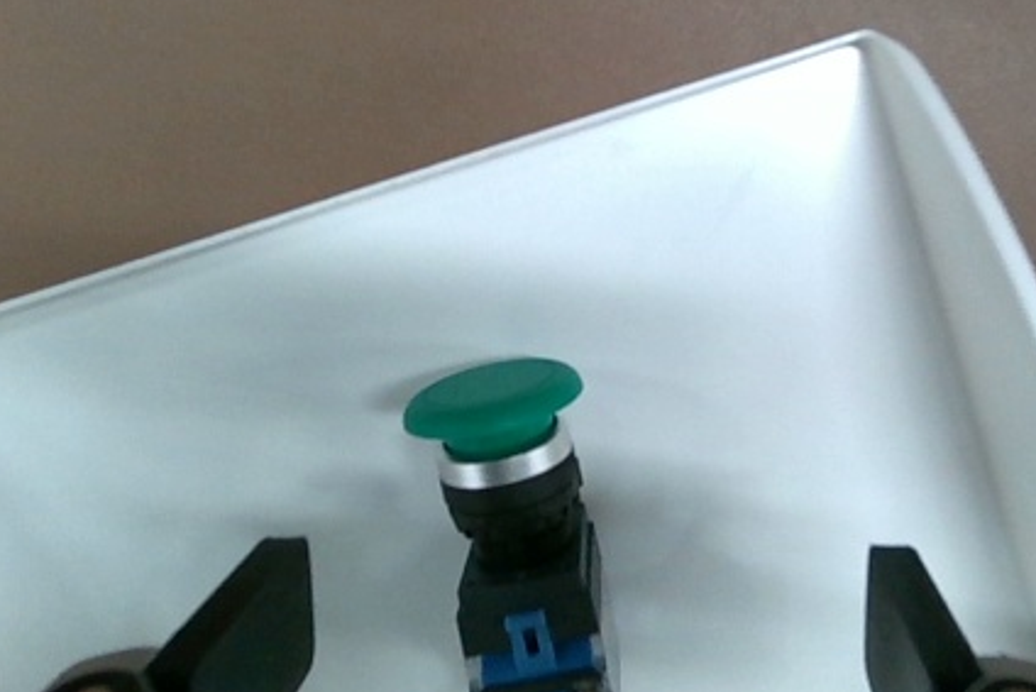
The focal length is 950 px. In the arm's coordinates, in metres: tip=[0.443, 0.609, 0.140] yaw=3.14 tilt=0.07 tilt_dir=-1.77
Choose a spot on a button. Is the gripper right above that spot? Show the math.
Button: pixel (516, 539)
Going straight down, the gripper lands at: (612, 439)
Error right in the picture ~ -0.021 m
Error up in the picture ~ -0.012 m
Picture right, in the arm's axes = (cos(yaw), sin(yaw)) = (cos(3.14), sin(3.14)) = (-1.000, 0.002)
Picture up, in the arm's axes = (-sin(yaw), cos(yaw)) = (-0.002, -1.000)
Move = error right * picture right + error up * picture up = -0.021 * (-1.000, 0.002) + (-0.012) * (-0.002, -1.000) = (0.021, 0.012) m
Goal = tip + move = (0.443, 0.609) + (0.021, 0.012) = (0.464, 0.621) m
Length of the move = sqrt(0.021**2 + 0.012**2) = 0.024 m
Lined up (within 0.02 m)? 0.024 >= 0.02, so no
